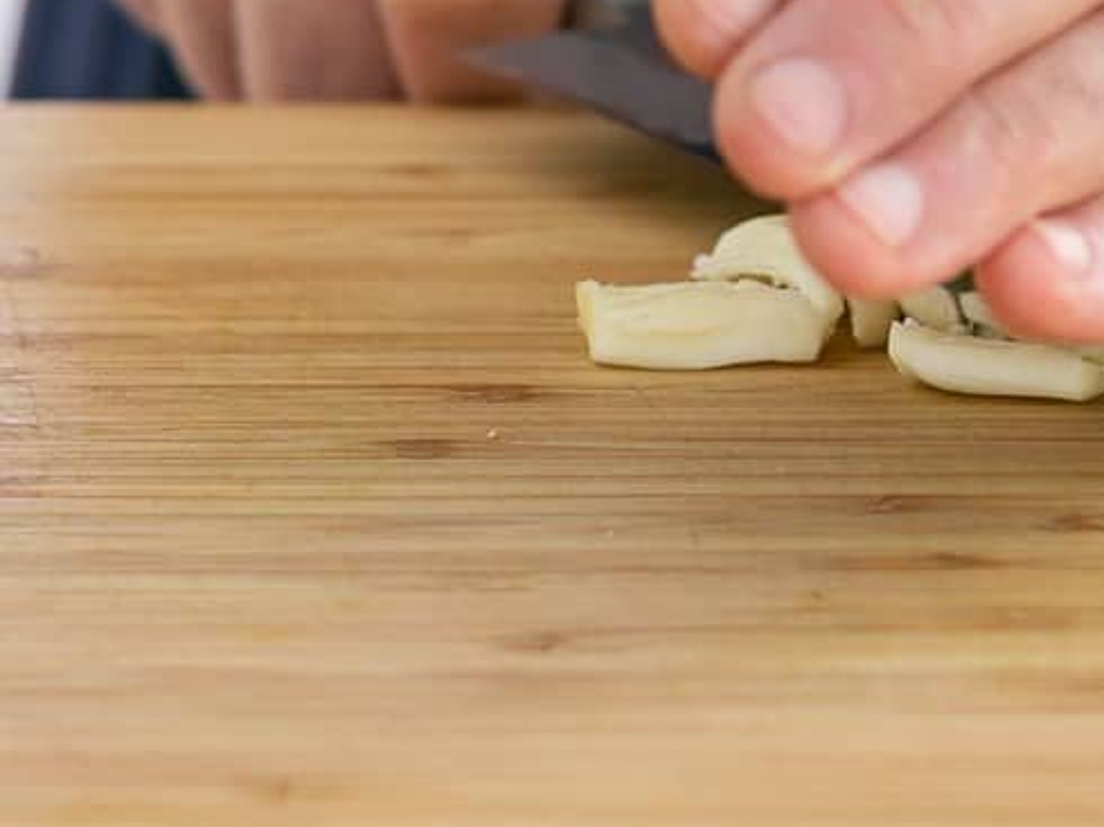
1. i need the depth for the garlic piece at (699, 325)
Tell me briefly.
59.3 cm.
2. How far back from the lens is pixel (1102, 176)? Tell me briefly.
Somewhere near 52.8 cm.
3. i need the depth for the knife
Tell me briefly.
Roughly 66.9 cm from the viewpoint.
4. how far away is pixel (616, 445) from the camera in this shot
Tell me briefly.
The camera is 56.8 cm from pixel (616, 445).
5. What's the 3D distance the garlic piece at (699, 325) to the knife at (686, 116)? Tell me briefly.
8.1 cm or so.
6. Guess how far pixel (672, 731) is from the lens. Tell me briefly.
Roughly 49.7 cm from the viewpoint.
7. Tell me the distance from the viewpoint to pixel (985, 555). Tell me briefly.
Around 53.7 cm.
